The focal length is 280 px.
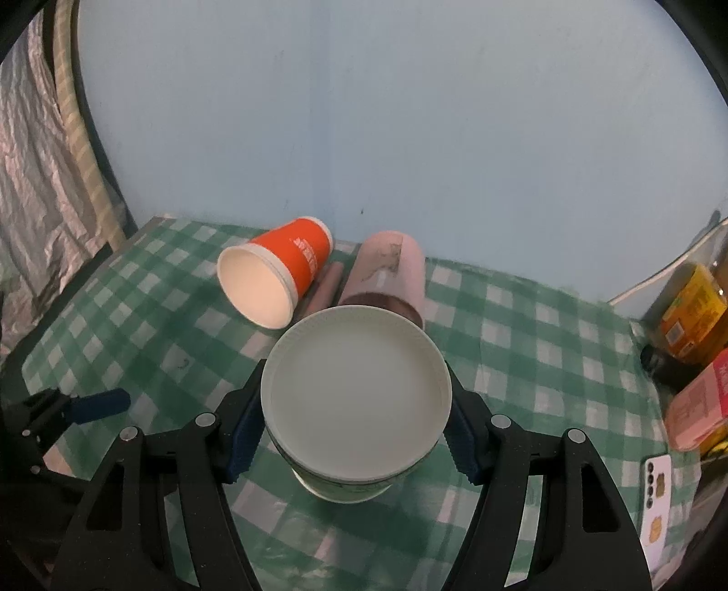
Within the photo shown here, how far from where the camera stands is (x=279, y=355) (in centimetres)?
9.5

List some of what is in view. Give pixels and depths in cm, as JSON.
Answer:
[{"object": "green cup", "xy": [355, 400], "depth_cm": 8.6}]

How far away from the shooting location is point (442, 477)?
172 millimetres

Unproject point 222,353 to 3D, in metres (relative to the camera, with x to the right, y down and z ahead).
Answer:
(-0.124, 0.054, 0.244)

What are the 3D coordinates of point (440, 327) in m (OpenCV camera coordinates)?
(0.088, 0.031, 0.272)

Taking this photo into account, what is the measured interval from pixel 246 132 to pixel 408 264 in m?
0.257

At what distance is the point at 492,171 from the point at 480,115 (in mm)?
60

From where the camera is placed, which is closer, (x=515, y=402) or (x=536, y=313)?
(x=515, y=402)

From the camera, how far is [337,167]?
296mm

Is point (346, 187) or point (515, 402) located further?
point (346, 187)

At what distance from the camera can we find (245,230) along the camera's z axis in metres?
0.387

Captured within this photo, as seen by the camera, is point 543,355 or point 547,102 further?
point 543,355

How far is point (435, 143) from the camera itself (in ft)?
0.800

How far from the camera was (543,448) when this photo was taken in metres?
0.062

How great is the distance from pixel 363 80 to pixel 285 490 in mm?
361

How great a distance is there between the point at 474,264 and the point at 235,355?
0.961ft

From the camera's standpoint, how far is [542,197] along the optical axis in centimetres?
23.8

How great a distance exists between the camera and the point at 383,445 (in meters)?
0.076
